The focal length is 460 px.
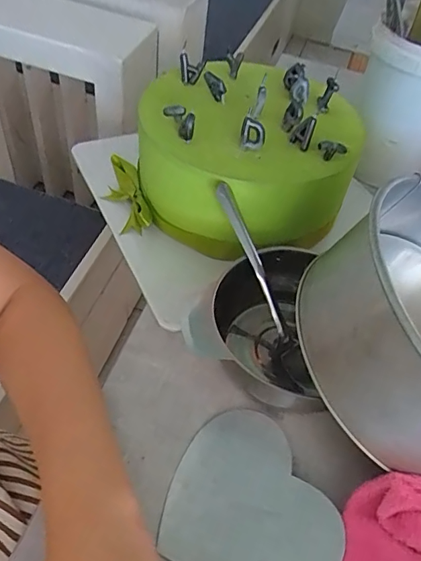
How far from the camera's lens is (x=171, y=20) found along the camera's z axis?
25.63 inches

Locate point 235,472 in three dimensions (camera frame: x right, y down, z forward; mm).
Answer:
(15, 120, 283)

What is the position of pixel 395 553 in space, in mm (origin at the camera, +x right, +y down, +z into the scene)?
(98, 145, 237)

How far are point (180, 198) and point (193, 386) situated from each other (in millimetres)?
154

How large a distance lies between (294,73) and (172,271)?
0.215m

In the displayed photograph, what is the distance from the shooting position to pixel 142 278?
0.378 m

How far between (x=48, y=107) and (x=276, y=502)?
911 millimetres

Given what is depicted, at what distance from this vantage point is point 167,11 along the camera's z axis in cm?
67.6

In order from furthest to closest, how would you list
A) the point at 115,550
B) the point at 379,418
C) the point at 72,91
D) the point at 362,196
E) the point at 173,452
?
1. the point at 72,91
2. the point at 362,196
3. the point at 173,452
4. the point at 379,418
5. the point at 115,550

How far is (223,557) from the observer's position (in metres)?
0.249

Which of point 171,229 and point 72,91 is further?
point 72,91

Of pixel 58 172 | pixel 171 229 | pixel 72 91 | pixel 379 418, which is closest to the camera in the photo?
pixel 379 418

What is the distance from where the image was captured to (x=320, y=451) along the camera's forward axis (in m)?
0.305

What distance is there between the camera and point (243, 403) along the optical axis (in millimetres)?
317

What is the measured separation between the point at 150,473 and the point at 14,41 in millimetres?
529

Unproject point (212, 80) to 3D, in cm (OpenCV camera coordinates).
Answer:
(0.2, -17.3, 41.1)

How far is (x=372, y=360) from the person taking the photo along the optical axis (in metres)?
0.242

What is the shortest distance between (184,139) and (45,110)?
700 mm

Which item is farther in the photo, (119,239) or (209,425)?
(119,239)

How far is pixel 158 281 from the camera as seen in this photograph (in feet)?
1.234

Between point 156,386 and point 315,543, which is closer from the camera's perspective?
point 315,543

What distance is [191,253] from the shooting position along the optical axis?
414mm
